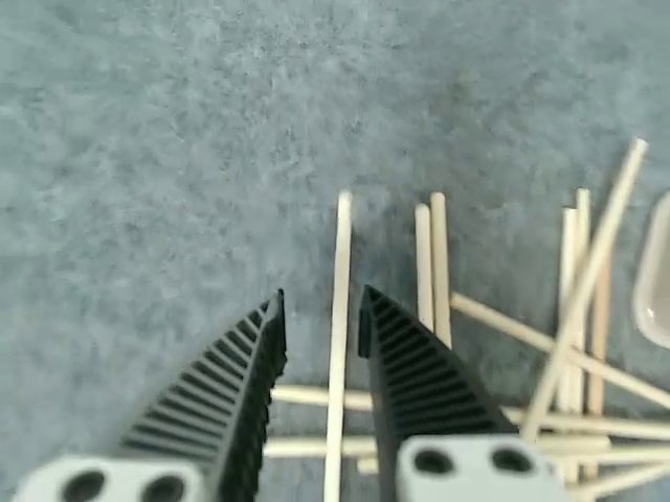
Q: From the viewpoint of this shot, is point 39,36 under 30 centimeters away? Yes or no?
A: Yes.
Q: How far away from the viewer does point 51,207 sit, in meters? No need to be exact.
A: It's roughly 0.18 meters from the lens.
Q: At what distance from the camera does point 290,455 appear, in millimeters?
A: The camera is 183 millimeters from point 290,455.
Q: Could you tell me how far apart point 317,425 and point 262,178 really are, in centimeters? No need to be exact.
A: About 10 centimeters.
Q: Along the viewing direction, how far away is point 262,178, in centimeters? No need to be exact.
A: Roughly 20 centimeters.
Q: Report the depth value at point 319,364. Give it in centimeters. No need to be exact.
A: Depth: 19 centimeters.
